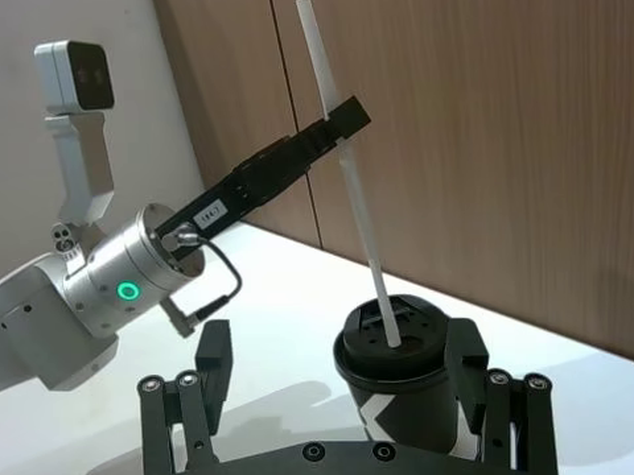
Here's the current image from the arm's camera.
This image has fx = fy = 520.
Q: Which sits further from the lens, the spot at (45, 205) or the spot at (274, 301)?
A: the spot at (45, 205)
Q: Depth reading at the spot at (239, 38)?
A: ~70.3 centimetres
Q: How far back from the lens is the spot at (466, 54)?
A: ~43.8 centimetres
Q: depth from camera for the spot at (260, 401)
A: ~47.3 centimetres
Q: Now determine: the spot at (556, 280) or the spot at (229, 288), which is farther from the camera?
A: the spot at (229, 288)
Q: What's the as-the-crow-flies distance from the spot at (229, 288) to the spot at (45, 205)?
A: ~40.1 centimetres
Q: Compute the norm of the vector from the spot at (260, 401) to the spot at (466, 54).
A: ~35.4 centimetres
